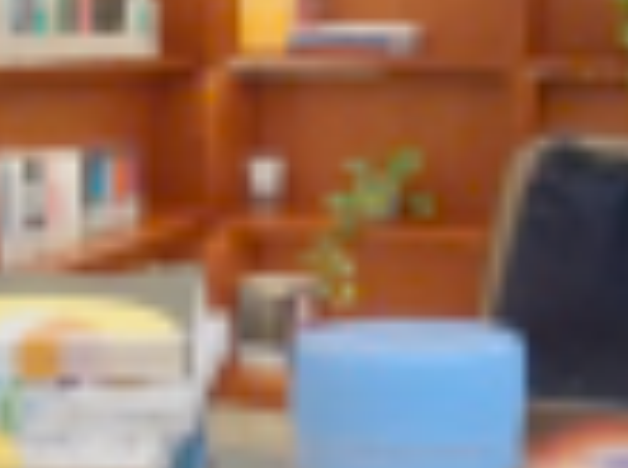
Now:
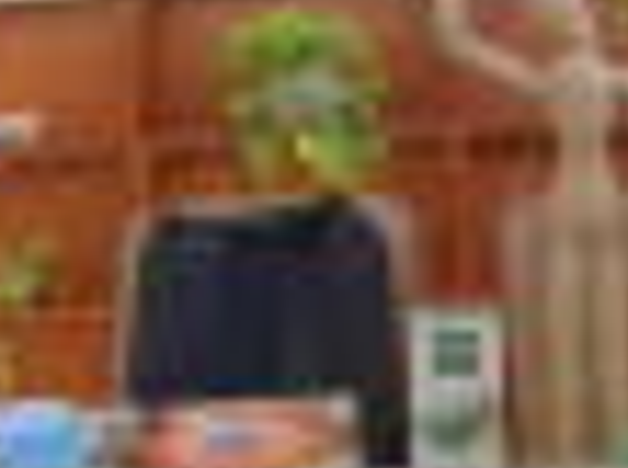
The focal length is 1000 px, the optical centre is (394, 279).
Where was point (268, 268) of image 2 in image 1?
out of view
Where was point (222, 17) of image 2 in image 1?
out of view
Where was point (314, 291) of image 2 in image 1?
out of view
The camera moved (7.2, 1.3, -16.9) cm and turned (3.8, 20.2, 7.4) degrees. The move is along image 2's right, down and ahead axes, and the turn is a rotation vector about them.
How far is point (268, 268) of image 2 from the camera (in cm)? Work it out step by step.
In image 1: out of view, so can't triangulate
Depth by eye ≈ 118.0 cm
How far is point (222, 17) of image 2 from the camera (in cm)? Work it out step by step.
In image 1: out of view, so can't triangulate
Depth by eye ≈ 249.9 cm
